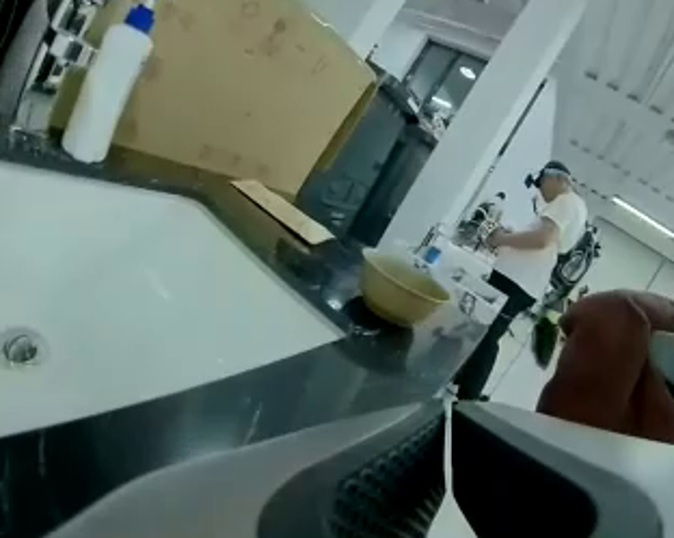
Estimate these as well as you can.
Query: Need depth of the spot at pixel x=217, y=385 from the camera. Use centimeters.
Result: 18.5
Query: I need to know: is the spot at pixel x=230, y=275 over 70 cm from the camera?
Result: no
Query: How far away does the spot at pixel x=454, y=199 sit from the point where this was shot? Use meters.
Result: 1.489
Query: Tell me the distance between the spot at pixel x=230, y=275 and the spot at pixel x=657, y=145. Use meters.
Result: 4.240
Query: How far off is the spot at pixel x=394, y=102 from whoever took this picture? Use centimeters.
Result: 127.6
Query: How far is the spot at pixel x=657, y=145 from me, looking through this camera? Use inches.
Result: 89.9
